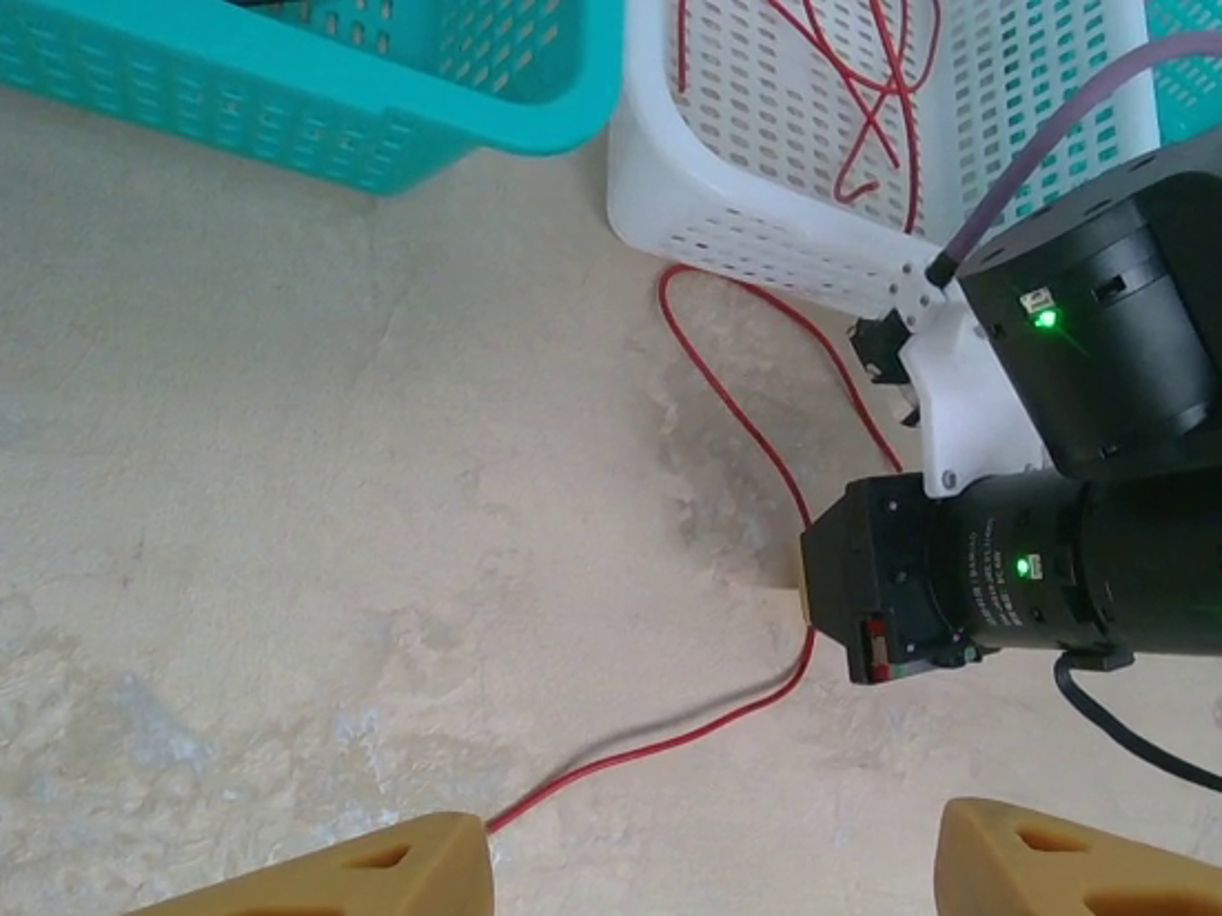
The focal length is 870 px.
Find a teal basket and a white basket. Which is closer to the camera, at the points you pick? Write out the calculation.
Teal basket: pixel (364, 94), depth ≈ 20.5 cm
White basket: pixel (719, 171), depth ≈ 25.9 cm
Depths: 20.5 < 25.9
Closer: teal basket
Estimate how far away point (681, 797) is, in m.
0.332
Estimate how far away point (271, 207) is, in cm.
29.1
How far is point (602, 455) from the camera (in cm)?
34.0
